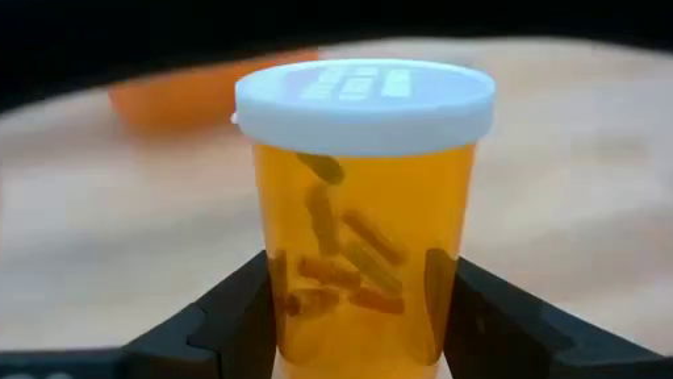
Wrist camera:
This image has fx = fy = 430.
the pill bottle at (x=360, y=230)–pixel (x=113, y=153) distance: 6.9 in.
the pill bottle at (x=360, y=230) z distance from camera: 2.8 in.
depth order pixel (x=502, y=61) vs pixel (x=113, y=153) - farther: Pixel (x=502, y=61).
sensor-to-pixel (x=347, y=178) distance: 2.7 in.
lens-to-pixel (x=471, y=345) distance: 3.3 in.
range to pixel (x=429, y=329): 3.5 in.
closer to camera (pixel (x=656, y=83) vs pixel (x=671, y=241)): Pixel (x=671, y=241).
pixel (x=671, y=241)–pixel (x=429, y=329) distance: 7.7 in.
